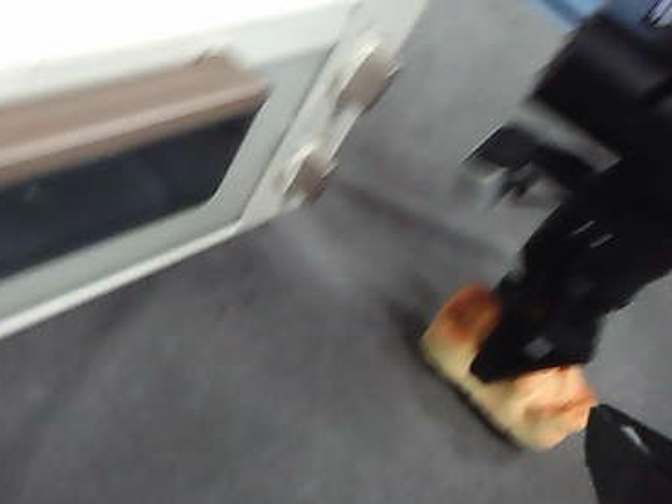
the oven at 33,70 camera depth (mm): 252
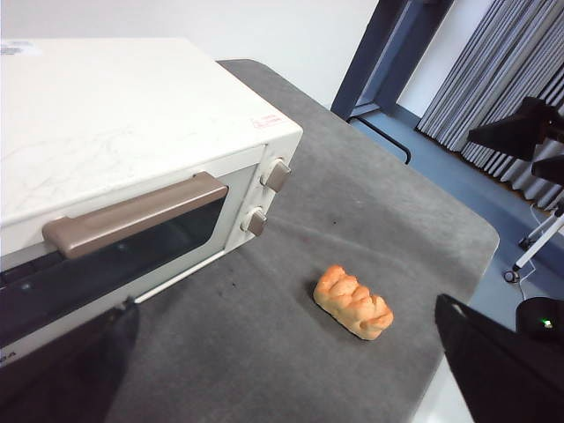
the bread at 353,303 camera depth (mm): 503
